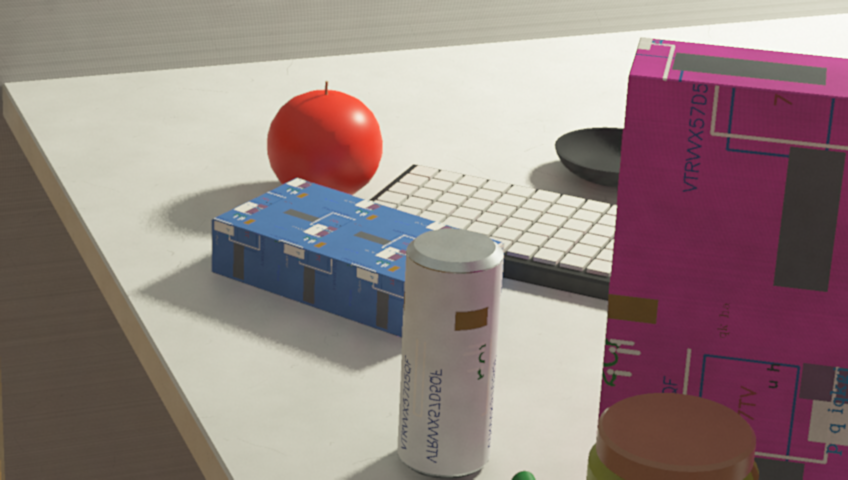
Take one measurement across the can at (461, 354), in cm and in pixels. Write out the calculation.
True span ≈ 5.2 cm
Endpoints: (402, 351), (496, 356)
Span in the image = √((496 − 402)² + (356 − 351)²) = 94 px
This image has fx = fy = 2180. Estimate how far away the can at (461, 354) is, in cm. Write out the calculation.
Distance from the camera = focal length × true span / span in the image = 2180 × 5.2 / 94 = 120.6 cm
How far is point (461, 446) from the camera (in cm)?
121.3
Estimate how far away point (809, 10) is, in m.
2.03
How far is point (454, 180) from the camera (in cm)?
158.3
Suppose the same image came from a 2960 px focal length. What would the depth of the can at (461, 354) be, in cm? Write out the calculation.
Distance from the camera = focal length × true span / span in the image = 2960 × 5.2 / 94 = 163.7 cm
